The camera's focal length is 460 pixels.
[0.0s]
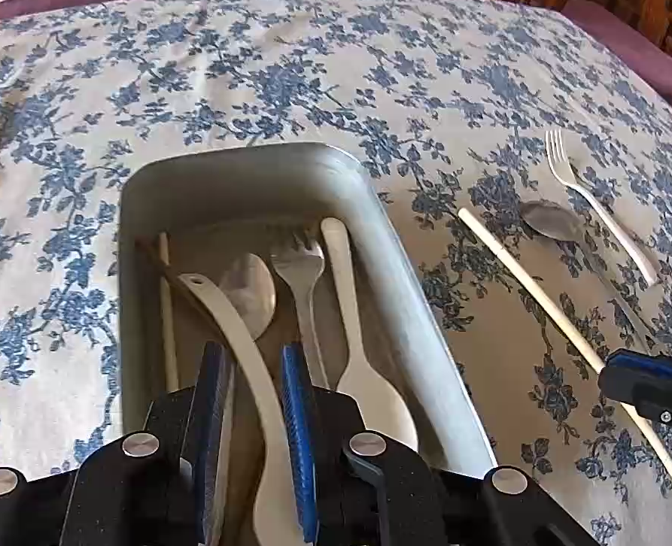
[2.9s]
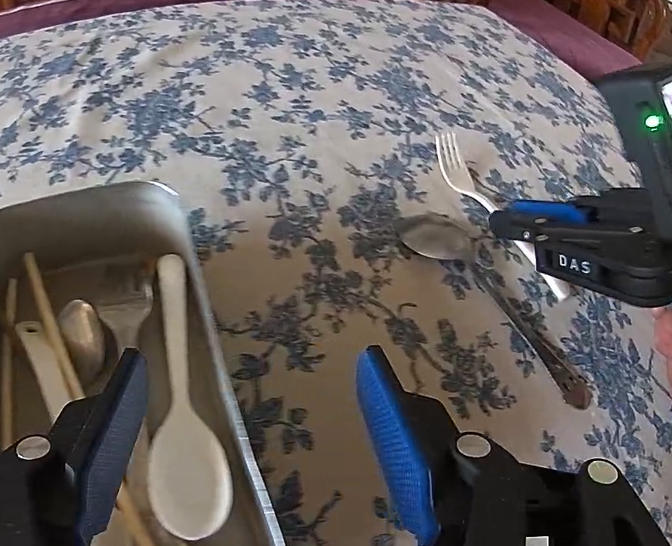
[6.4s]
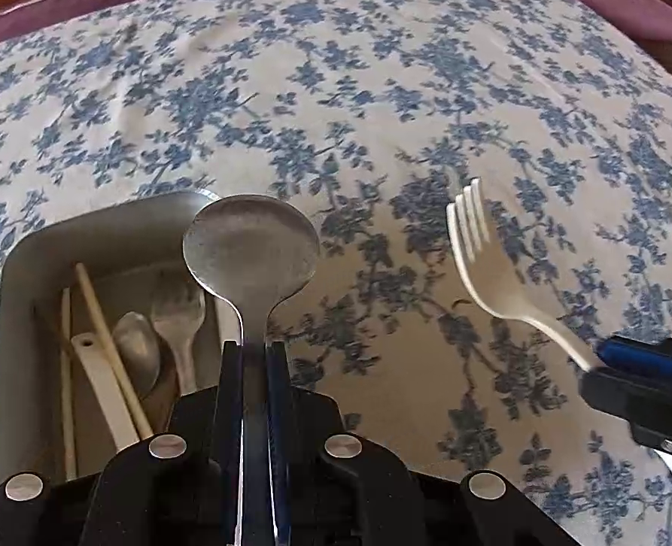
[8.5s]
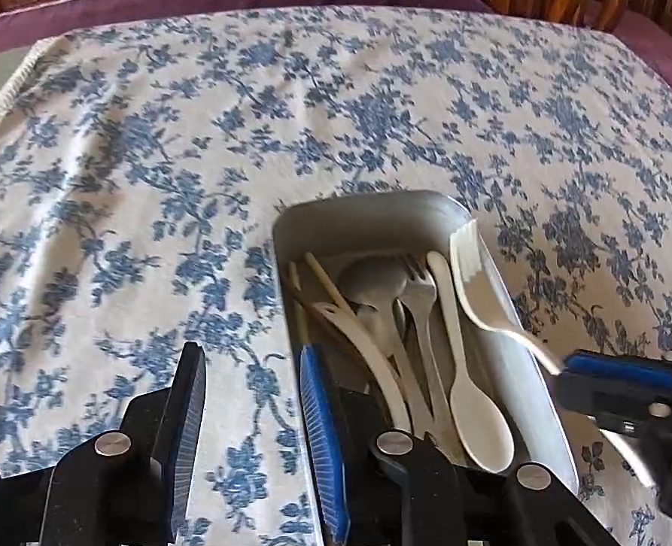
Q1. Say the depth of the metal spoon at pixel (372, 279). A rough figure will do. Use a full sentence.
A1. In this image, the depth of the metal spoon at pixel (372, 279) is roughly 30 cm.

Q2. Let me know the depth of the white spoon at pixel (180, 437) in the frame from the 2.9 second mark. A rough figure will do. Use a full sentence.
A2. The white spoon at pixel (180, 437) in the frame from the 2.9 second mark lies at roughly 18 cm from the camera.

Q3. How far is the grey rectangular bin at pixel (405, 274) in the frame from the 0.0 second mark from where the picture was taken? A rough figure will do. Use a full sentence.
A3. The camera sees the grey rectangular bin at pixel (405, 274) in the frame from the 0.0 second mark at a depth of 20 cm.

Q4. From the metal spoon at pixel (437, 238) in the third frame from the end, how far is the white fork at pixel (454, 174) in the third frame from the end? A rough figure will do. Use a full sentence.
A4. The estimated distance from the white fork at pixel (454, 174) in the third frame from the end to the metal spoon at pixel (437, 238) in the third frame from the end is 8 cm.

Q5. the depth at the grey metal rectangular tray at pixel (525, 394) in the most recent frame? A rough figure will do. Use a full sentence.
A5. The grey metal rectangular tray at pixel (525, 394) in the most recent frame lies at roughly 23 cm from the camera.

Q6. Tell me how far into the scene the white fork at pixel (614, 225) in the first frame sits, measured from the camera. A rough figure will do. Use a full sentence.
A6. Seen from the camera, the white fork at pixel (614, 225) in the first frame lies at a depth of 31 cm.

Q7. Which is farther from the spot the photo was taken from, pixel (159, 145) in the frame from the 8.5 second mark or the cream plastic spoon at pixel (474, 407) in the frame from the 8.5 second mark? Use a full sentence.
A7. Of pixel (159, 145) in the frame from the 8.5 second mark and the cream plastic spoon at pixel (474, 407) in the frame from the 8.5 second mark, the more distant from the viewpoint is pixel (159, 145) in the frame from the 8.5 second mark.

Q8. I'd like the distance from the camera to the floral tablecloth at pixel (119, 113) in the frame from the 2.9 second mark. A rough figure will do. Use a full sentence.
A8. The floral tablecloth at pixel (119, 113) in the frame from the 2.9 second mark is at a depth of 34 cm.

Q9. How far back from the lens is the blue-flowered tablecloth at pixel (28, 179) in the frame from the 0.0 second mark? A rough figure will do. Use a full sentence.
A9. Relative to the camera, the blue-flowered tablecloth at pixel (28, 179) in the frame from the 0.0 second mark sits at a depth of 27 cm.

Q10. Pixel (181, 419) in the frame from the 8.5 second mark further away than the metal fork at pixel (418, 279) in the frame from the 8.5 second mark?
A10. Nope.

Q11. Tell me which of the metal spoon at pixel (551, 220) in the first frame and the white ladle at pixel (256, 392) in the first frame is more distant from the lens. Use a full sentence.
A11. From the camera's viewpoint, the farther of the metal spoon at pixel (551, 220) in the first frame and the white ladle at pixel (256, 392) in the first frame is the metal spoon.

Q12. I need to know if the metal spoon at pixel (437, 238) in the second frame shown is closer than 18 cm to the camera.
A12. Nope.

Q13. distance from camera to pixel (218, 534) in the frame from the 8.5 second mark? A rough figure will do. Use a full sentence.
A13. Seen from the camera, pixel (218, 534) in the frame from the 8.5 second mark lies at a depth of 20 cm.

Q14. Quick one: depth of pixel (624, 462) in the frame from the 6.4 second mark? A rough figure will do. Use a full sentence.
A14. The distance from the camera to pixel (624, 462) in the frame from the 6.4 second mark is 20 cm.

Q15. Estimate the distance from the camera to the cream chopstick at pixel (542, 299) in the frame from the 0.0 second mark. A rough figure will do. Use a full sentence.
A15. Measured from the camera, the cream chopstick at pixel (542, 299) in the frame from the 0.0 second mark is 26 cm away.

